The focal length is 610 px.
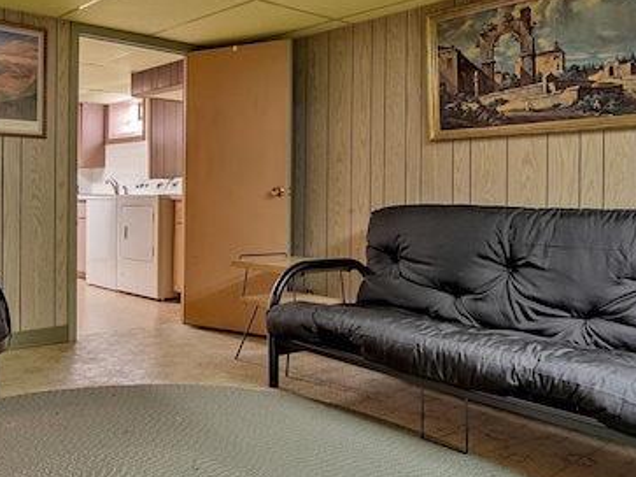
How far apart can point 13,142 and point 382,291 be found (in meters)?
2.38

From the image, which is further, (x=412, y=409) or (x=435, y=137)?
(x=435, y=137)

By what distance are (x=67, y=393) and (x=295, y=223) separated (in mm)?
1911

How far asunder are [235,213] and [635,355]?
2.77 metres

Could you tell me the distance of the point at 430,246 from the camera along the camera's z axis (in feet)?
9.72

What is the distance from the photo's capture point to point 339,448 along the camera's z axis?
234 centimetres

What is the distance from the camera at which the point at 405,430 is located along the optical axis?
259 cm

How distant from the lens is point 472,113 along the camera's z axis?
3.26 meters

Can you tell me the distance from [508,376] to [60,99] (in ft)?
10.2

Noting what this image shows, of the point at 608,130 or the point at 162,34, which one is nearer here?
the point at 608,130

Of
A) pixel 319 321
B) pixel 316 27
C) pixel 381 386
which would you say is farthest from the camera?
pixel 316 27

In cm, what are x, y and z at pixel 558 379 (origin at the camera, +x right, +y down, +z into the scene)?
(74, 43, 196)

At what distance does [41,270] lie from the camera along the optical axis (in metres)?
3.75

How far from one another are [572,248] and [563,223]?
128 millimetres

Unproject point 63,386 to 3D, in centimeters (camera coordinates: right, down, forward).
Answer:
(-126, 73, 301)

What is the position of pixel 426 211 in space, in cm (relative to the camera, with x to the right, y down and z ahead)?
(54, -14, 310)

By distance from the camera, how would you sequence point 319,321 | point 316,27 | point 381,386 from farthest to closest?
point 316,27 → point 381,386 → point 319,321

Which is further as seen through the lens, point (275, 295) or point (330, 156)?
point (330, 156)

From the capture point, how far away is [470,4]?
321 cm

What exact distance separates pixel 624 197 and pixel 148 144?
4887mm

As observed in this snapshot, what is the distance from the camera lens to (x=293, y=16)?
367 centimetres

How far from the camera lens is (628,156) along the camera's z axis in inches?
109

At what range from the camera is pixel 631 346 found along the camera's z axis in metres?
2.22
